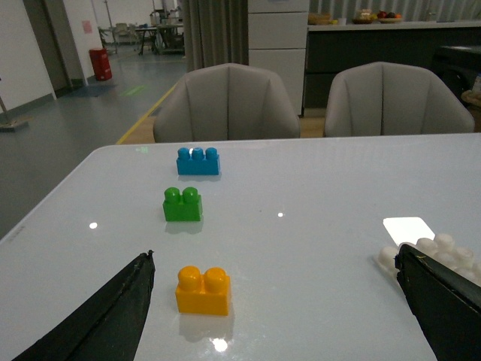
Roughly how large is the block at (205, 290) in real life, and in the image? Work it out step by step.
Physical size ≈ 6.4 cm
Endpoints: (177, 288), (230, 292)
Apparent size = √((230 − 177)² + (292 − 288)²) = 53 px
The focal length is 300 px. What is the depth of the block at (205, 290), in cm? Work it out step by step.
Depth = focal length × physical size ÷ apparent size = 300 × 6.4 ÷ 53 = 36.2 cm
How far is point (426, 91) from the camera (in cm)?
98.9
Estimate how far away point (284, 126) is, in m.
0.97
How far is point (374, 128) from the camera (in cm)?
105.4
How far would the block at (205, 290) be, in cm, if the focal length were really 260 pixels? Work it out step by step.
Depth = focal length × physical size ÷ apparent size = 260 × 6.4 ÷ 53 = 31.4 cm
